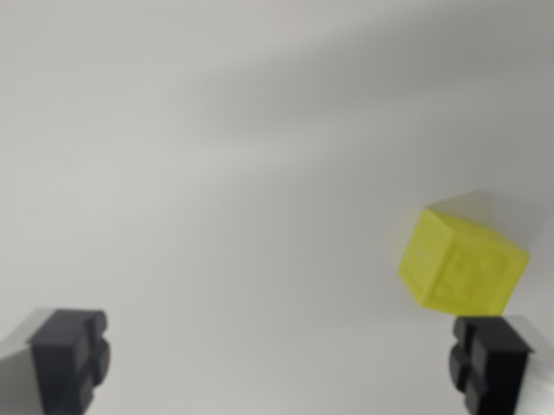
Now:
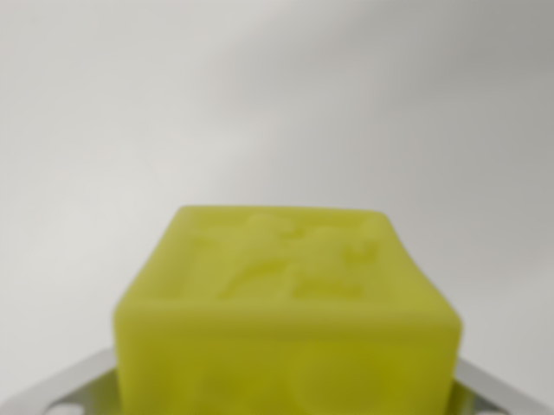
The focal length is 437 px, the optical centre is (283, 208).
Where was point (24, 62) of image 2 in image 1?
[255, 97]
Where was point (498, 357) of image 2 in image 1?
out of view
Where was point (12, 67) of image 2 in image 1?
[242, 98]
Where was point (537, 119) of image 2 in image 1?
out of view
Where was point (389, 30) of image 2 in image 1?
out of view
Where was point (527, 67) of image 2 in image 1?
out of view
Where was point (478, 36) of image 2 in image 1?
out of view
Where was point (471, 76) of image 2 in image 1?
out of view
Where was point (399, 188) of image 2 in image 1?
[531, 287]
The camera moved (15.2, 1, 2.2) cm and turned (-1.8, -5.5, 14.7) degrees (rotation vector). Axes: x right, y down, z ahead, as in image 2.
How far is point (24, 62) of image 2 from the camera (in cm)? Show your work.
Same point in image 1: (255, 97)
Lens distortion: small
Without the rotation = (255, 97) rotated by (1.8, 5.5, -14.7) degrees = (267, 88)
Shift in x = 267 − 24 = 243 px
Pixels from centre = 267 − 283 = -16 px
Depth = (focal length × move right − pixels from centre × move ahead) ÷ shift = (437 × 15.2 − (-16) × 2.2) ÷ 243 = (6642.4 − (-35.2)) ÷ 243 = 6677.6 ÷ 243 = 27.5 cm
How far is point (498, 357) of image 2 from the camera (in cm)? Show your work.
Same point in image 1: out of view, so can't triangulate
Depth by eye ≈ 33.9 cm
